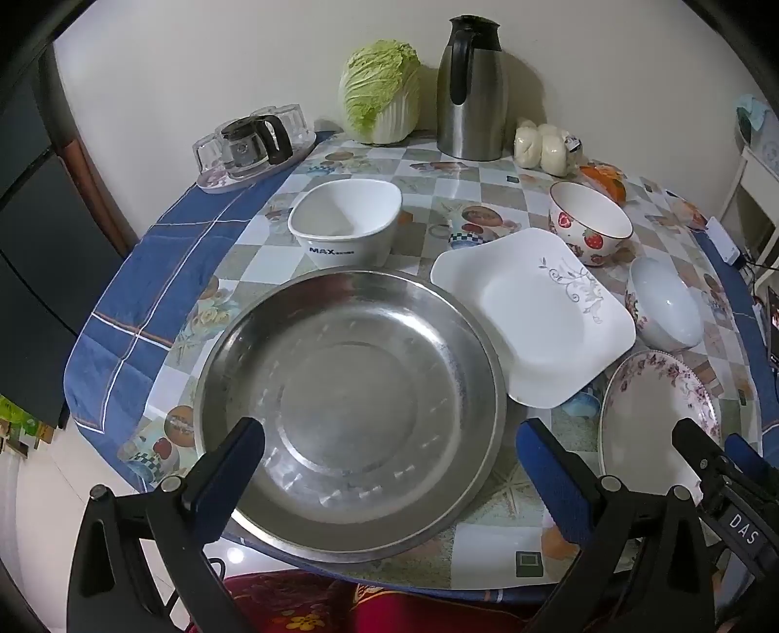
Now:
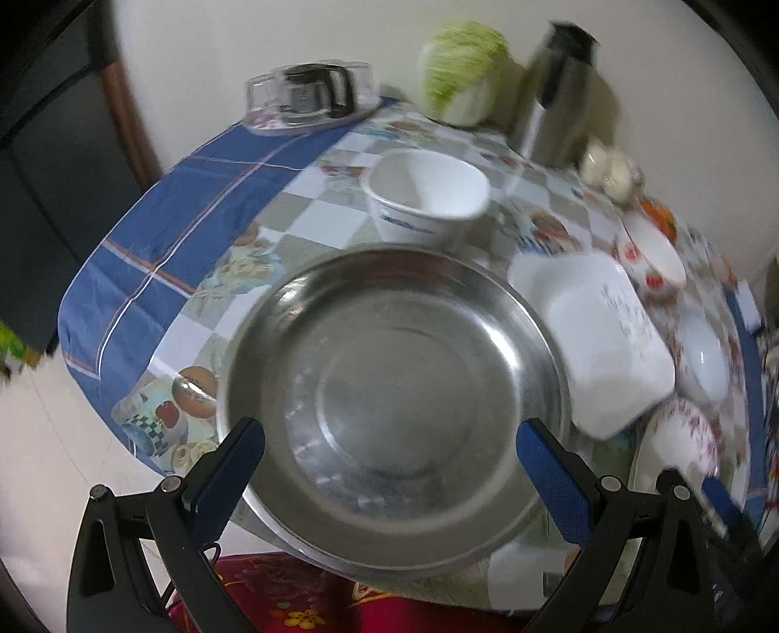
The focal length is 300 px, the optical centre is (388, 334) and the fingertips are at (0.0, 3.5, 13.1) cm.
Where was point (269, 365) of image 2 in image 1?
[232, 395]
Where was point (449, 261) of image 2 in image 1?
[372, 275]
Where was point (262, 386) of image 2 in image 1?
[227, 414]
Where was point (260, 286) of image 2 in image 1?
[223, 330]
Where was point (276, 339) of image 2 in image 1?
[235, 373]
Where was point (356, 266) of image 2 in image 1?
[293, 297]
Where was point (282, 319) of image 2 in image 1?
[238, 355]
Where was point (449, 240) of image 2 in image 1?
[373, 256]
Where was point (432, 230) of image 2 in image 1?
[353, 250]
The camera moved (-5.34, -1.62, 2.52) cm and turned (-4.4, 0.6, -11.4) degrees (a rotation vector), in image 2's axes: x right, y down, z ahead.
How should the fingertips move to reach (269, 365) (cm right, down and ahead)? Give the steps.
In image 1: (232, 395)
Lens distortion: too large to triangulate
Depth ≈ 20.7 cm
Right of the camera ≈ -8.7 cm
Down from the camera ≈ 2.2 cm
Offset = (right, down, depth) − fingertips = (-8.7, 2.2, 20.7) − (0.0, 3.5, 13.1) = (-8.7, -1.3, 7.6) cm
Between the fingers? no
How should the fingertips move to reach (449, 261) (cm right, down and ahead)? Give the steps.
In image 1: (372, 275)
Lens distortion: small
With the camera's turn undone = (372, 275) rotated by (4.4, -0.6, 11.4) degrees = (383, 248)
Parallax in x = 383 − 449 = -66 px
Pixels from centre = 383 − 388 = -5 px
Depth = (focal length × move right − pixels from centre × move ahead) ÷ parallax = (300 × (-5.34) − (-5) × 2.52) ÷ (-66) = (-1602 − (-12.6)) ÷ (-66) = -1589.4 ÷ (-66) = 24.1 cm
Right of the camera ≈ 5.1 cm
Down from the camera ≈ -6.1 cm
Offset = (right, down, depth) − fingertips = (5.1, -6.1, 24.1) − (0.0, 3.5, 13.1) = (5.1, -9.6, 11.0) cm
Between the fingers? no
